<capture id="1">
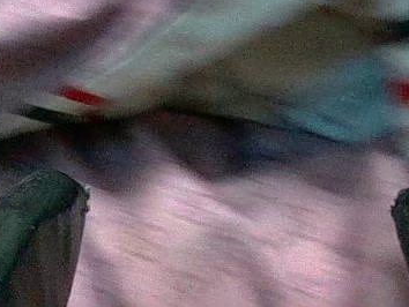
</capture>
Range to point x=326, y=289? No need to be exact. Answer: About 12 cm.
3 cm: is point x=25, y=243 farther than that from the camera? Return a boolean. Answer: True
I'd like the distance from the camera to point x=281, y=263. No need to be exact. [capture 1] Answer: About 12 cm.
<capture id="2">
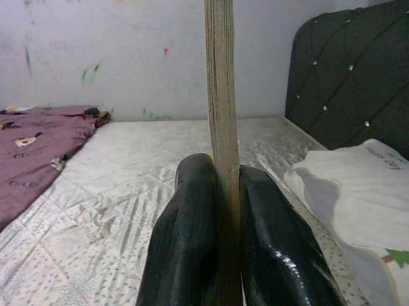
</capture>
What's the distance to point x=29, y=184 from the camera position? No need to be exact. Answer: About 86 cm.
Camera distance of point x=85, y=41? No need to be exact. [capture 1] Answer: About 12 cm.
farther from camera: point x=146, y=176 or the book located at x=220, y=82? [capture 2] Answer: Point x=146, y=176.
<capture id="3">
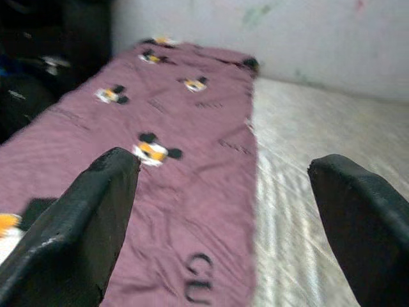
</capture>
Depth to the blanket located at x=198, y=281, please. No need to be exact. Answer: About 42 cm.
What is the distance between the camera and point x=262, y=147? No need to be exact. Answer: About 82 cm.
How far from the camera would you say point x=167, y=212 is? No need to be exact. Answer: About 53 cm.
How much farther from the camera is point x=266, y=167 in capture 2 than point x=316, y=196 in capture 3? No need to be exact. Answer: 90 cm.
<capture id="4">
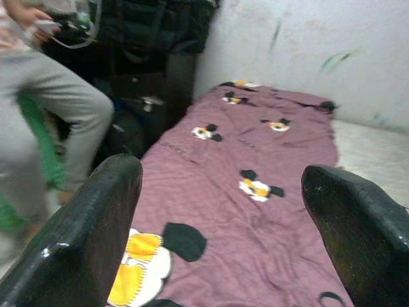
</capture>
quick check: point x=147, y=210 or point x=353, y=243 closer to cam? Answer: Point x=353, y=243.
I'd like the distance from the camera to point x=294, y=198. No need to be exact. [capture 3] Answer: About 65 cm.
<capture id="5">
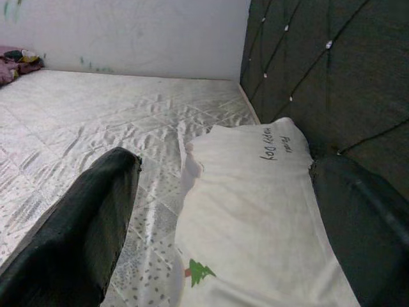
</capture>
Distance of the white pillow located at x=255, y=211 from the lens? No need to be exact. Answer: About 41 cm.
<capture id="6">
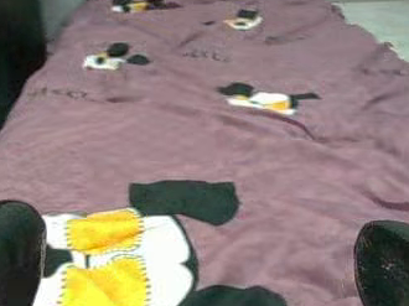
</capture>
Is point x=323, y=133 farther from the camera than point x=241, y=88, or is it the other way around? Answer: Point x=241, y=88.
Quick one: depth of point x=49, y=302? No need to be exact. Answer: About 35 cm.
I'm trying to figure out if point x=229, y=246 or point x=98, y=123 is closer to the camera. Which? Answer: Point x=229, y=246.
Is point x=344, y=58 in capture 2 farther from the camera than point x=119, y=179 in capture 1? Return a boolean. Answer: True
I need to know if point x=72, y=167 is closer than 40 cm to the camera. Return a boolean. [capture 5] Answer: False
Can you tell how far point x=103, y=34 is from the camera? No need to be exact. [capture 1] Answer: About 12 cm.
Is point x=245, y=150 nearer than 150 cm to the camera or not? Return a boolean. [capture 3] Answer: True
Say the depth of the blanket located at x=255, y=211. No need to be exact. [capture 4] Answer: About 65 cm.
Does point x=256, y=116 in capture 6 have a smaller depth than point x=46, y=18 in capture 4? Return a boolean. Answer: True
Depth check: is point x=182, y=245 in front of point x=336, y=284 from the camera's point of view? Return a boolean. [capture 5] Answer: False
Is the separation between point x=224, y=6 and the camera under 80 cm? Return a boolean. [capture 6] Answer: False
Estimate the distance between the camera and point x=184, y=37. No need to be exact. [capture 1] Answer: About 12 cm.
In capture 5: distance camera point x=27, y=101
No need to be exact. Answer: About 105 cm.
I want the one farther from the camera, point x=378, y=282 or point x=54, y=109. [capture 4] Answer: Point x=54, y=109.
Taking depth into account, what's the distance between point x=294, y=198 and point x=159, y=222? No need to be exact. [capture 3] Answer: About 34 cm.
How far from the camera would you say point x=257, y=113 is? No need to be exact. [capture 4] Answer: About 120 cm.
